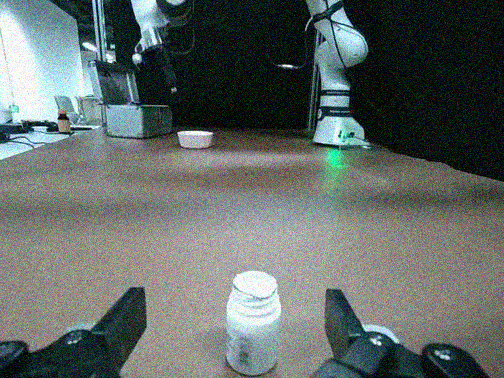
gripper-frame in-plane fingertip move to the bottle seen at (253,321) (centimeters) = right: 0.8, down: 2.5
